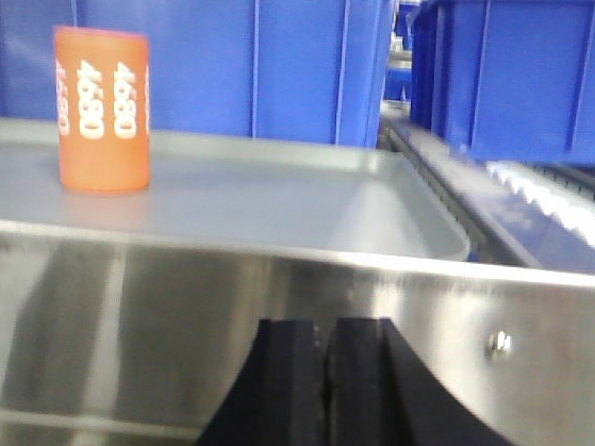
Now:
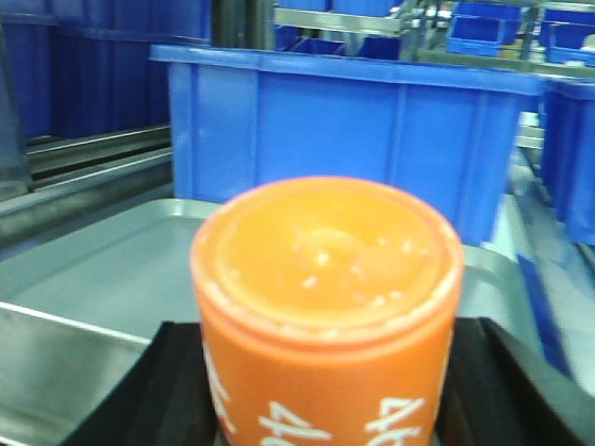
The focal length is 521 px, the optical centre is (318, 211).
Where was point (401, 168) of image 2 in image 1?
[267, 65]
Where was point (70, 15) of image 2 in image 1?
out of view
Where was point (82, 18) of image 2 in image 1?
out of view
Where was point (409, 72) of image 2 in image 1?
out of view
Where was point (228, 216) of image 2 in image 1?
moved
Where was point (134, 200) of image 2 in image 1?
out of view
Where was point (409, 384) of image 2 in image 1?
moved
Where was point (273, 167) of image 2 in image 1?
hidden
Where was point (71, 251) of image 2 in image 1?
out of view
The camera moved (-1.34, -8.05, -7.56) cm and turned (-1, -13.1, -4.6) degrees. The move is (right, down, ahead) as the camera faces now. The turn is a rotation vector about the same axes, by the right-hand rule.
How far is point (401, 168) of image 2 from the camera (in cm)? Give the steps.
In image 1: (267, 65)
Lens distortion: small
Without the rotation = (267, 65) rotated by (1, 13.1, 4.6) degrees = (399, 55)
Parallax in y = 55 − 168 = -113 px
Pixels from centre = 55 − 211 = -156 px
Depth = (focal length × move down − pixels from centre × move ahead) ÷ parallax = (521 × (-8.05) − (-156) × (-7.56)) ÷ (-113) = (-4194.05 − 1179.36) ÷ (-113) = -5373.41 ÷ (-113) = 47.6 cm
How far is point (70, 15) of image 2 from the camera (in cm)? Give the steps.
In image 1: out of view, so can't triangulate
Depth by eye ≈ 79.0 cm
